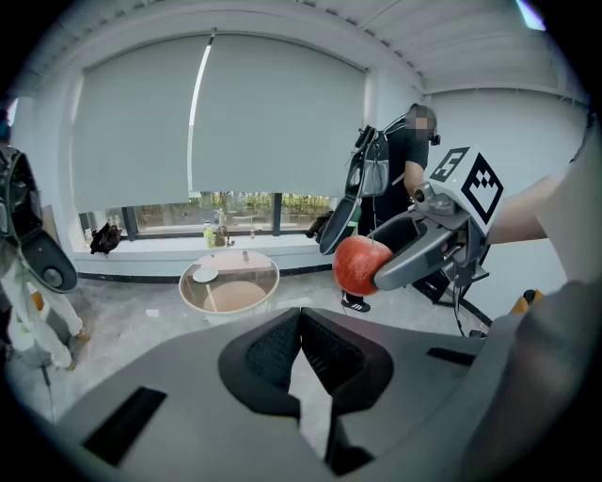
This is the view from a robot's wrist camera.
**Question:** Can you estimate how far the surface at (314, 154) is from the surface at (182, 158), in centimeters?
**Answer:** 137.1 cm

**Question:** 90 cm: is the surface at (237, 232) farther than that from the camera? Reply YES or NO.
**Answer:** YES

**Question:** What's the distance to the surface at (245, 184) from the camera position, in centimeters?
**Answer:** 134.9 cm

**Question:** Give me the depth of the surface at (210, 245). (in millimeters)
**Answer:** 1267 mm

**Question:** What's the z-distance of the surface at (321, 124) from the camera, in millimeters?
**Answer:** 1321 mm

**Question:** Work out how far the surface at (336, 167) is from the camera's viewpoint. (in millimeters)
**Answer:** 1589 mm

